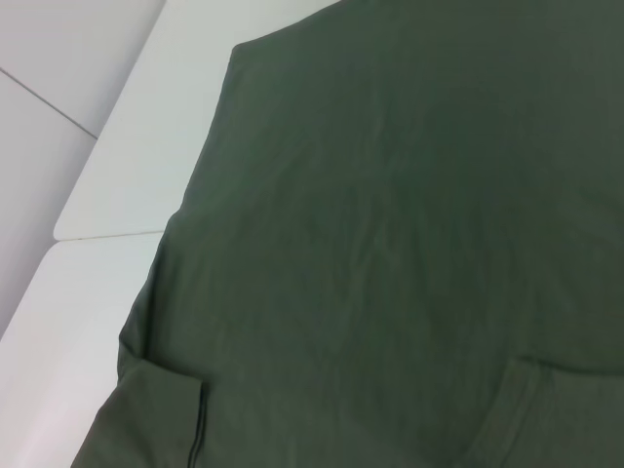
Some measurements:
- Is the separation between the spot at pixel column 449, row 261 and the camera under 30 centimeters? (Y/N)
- N
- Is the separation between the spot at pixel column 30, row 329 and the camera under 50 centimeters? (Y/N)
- N
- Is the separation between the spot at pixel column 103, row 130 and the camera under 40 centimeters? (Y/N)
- N
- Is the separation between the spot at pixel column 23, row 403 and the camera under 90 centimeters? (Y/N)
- Y
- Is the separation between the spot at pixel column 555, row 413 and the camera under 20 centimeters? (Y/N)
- N
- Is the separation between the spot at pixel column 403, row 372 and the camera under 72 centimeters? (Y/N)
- Y
